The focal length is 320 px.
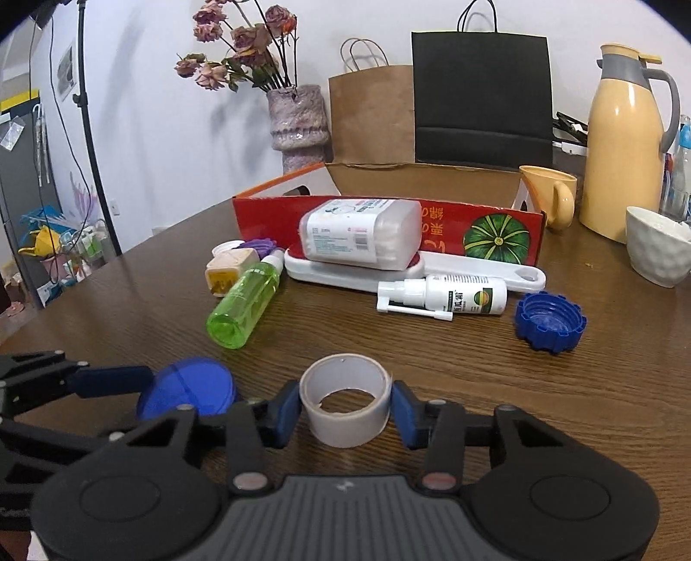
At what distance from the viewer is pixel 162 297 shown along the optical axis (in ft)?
1.00

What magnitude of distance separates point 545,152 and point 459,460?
565 mm

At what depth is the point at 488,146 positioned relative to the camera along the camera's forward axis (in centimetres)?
46.8

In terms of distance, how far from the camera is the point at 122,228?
135.3 cm

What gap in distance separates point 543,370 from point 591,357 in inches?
1.82

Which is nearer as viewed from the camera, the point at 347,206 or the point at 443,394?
the point at 443,394

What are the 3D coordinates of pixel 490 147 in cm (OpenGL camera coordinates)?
(25.0, 28.6, -46.7)

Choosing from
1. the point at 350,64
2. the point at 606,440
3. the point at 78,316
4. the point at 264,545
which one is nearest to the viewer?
the point at 264,545

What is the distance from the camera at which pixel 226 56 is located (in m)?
0.65

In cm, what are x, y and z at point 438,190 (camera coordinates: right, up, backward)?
(13.9, 18.4, -45.3)

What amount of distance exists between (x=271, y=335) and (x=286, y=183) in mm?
276

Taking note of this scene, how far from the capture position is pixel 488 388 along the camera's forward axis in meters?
0.17

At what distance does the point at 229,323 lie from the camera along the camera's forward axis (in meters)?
0.21

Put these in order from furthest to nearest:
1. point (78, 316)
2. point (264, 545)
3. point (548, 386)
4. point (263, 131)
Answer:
point (263, 131), point (78, 316), point (548, 386), point (264, 545)

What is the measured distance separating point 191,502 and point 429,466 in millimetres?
49

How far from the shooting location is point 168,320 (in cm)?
26.7

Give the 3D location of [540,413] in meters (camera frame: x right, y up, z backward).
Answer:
(0.108, -0.057, -0.149)

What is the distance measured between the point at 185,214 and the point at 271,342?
3.579 feet

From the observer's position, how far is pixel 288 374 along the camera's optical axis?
198 mm

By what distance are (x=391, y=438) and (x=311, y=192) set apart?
16.19 inches

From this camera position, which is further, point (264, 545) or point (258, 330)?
point (258, 330)

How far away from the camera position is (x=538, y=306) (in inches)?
7.95

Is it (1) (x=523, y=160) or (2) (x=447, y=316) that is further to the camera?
(1) (x=523, y=160)
